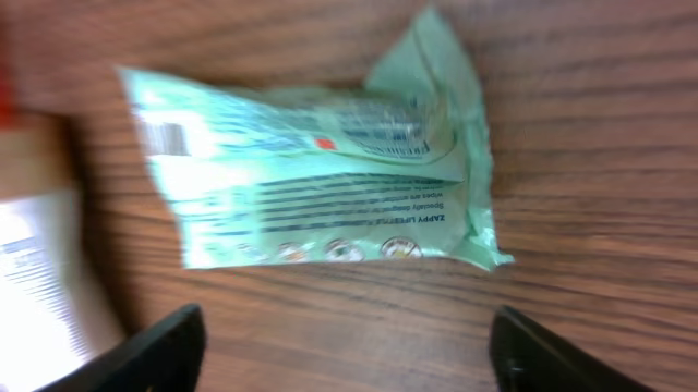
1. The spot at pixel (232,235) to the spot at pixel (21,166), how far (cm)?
About 8.1 centimeters.
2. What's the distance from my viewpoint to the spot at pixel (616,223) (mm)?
About 124 millimeters.
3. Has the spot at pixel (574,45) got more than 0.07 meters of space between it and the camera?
Yes.
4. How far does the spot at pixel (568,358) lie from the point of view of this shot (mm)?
About 64 millimeters.
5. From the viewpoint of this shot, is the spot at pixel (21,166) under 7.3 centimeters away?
No.
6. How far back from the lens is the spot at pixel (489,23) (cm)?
About 11.2 centimeters.
